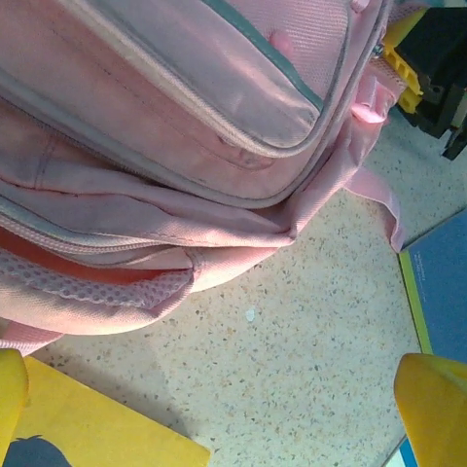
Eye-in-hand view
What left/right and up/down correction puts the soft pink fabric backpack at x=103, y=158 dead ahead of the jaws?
left 4.5 centimetres, then up 2.9 centimetres
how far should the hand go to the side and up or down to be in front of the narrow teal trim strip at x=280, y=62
right 3.4 centimetres, then up 6.3 centimetres
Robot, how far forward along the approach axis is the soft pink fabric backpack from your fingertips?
~8.6 centimetres
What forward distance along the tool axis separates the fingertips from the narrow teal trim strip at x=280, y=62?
~13.8 centimetres
